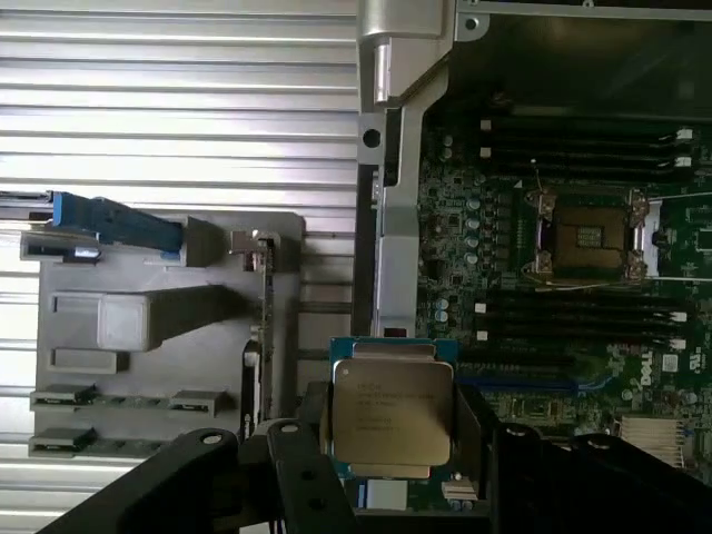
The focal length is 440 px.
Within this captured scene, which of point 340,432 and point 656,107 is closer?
point 340,432

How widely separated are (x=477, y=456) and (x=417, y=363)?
35mm

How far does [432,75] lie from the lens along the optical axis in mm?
203

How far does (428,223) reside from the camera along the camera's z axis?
34.1 cm

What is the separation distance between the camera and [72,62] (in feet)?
1.204

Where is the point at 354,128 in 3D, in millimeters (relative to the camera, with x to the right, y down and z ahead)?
(-1, -118, 361)

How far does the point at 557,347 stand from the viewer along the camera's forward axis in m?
0.338

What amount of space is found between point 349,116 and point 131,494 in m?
0.333

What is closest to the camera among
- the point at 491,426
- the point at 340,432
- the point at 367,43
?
the point at 491,426

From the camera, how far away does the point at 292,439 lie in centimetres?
9.8

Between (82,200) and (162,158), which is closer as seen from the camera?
(82,200)

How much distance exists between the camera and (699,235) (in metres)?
0.337

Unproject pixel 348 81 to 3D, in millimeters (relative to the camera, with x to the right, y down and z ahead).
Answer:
(-5, -157, 360)

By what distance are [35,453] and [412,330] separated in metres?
0.331

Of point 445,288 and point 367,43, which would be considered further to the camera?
point 445,288

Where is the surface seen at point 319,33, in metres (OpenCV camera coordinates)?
(-0.029, -0.198, 0.361)

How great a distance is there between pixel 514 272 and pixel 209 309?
0.235m

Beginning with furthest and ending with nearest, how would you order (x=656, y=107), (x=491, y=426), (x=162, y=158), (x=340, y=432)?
(x=162, y=158) > (x=656, y=107) > (x=340, y=432) > (x=491, y=426)

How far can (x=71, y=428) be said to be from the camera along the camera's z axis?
0.356 m

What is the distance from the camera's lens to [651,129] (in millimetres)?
334

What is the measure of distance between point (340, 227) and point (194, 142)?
0.142 meters

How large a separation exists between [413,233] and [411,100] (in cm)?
6.5

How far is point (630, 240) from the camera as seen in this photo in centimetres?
33.5
